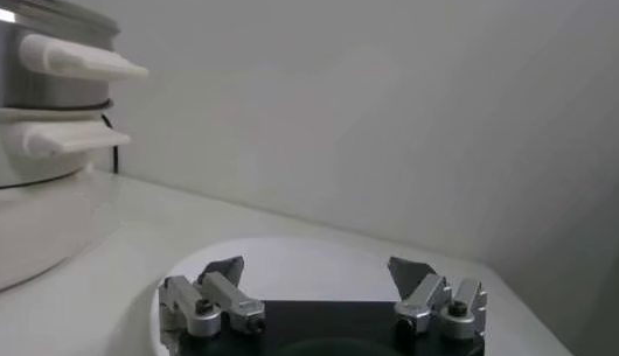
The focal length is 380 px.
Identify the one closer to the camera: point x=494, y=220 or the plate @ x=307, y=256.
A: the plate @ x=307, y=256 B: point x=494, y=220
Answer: A
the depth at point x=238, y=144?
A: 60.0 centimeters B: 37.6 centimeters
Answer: A
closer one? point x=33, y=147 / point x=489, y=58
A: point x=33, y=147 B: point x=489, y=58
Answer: A
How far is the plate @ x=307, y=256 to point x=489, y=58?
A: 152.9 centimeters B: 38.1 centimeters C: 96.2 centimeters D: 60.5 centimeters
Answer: B
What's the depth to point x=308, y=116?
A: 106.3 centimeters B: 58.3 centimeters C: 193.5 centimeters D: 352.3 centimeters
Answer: B
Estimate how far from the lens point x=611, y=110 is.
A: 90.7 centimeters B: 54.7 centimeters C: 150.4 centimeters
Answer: B
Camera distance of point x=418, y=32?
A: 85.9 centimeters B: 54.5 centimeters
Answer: B
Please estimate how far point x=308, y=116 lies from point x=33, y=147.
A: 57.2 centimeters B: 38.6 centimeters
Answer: B
